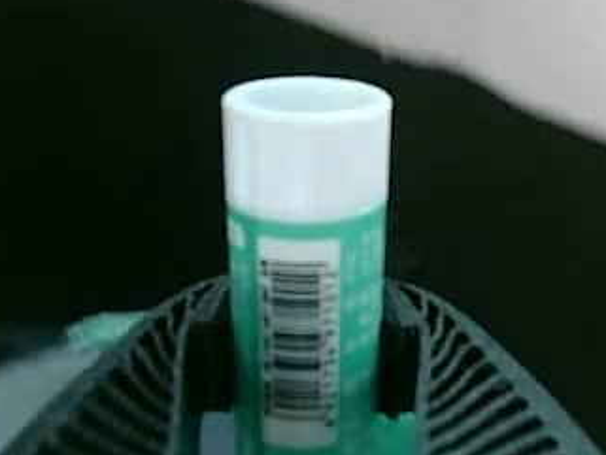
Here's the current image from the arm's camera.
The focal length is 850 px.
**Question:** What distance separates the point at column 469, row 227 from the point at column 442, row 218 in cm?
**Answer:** 1.4 centimeters

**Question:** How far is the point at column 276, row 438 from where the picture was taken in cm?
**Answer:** 12.5 centimeters

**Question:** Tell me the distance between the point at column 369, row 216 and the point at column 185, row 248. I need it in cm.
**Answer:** 31.9 centimeters

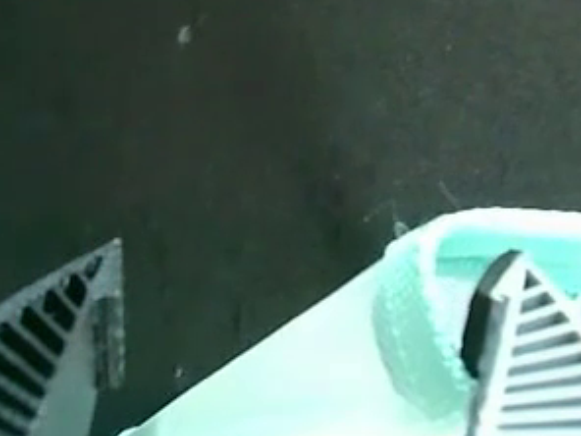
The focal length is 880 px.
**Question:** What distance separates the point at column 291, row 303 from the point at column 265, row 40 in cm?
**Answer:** 9.6 centimeters

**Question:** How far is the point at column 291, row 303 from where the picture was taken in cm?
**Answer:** 32.0 centimeters

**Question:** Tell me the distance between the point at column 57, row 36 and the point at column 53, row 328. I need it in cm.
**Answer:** 21.5 centimeters

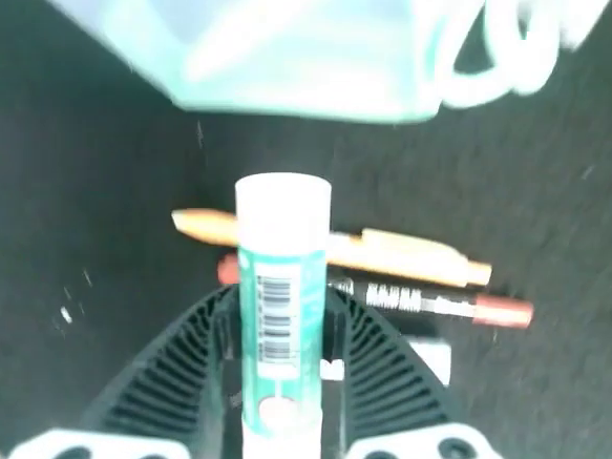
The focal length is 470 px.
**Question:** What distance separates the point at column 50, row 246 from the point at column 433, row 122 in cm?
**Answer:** 19.7 centimeters

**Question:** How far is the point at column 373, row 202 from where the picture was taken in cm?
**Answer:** 22.8 centimeters

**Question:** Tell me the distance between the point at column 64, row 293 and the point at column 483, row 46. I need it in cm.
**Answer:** 23.6 centimeters

